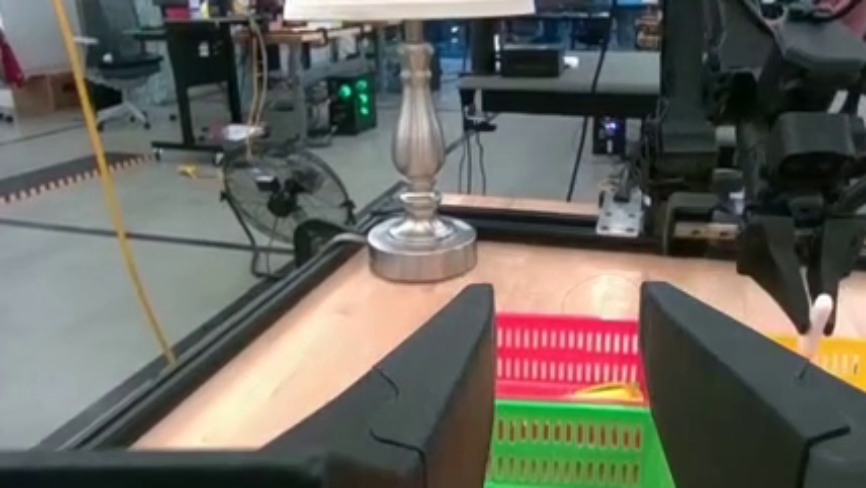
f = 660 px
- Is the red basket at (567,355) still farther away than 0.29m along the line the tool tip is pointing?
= yes
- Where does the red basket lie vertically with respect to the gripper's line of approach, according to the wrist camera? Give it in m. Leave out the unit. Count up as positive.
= -0.253
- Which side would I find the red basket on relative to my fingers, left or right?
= right
